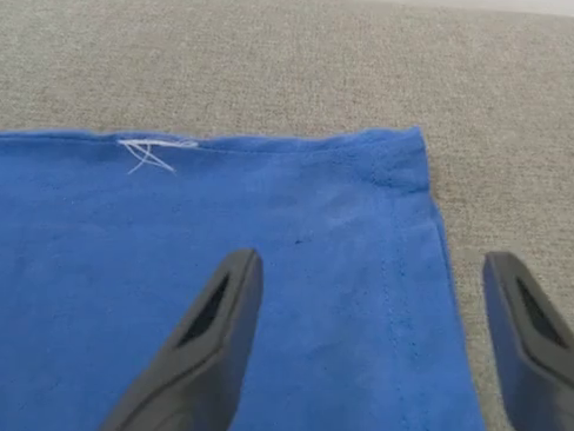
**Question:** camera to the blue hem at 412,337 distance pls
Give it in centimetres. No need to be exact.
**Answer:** 15 centimetres

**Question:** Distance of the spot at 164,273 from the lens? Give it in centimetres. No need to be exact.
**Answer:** 17 centimetres

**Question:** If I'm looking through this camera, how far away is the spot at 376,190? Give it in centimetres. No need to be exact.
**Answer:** 19 centimetres

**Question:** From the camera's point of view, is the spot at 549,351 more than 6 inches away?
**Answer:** No

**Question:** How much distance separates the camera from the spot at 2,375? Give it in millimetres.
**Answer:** 144 millimetres

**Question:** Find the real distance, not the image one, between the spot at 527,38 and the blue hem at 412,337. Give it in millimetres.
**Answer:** 224 millimetres

